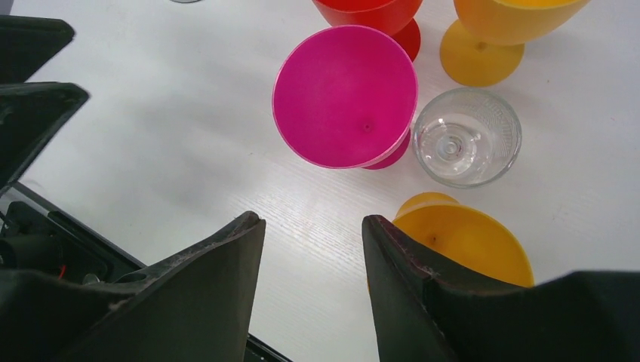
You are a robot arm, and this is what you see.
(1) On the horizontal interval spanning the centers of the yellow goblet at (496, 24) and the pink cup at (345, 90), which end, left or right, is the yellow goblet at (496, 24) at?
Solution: right
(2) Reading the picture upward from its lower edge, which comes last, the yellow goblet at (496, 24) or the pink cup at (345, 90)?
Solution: the yellow goblet
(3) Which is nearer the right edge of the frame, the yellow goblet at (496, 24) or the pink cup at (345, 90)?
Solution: the yellow goblet
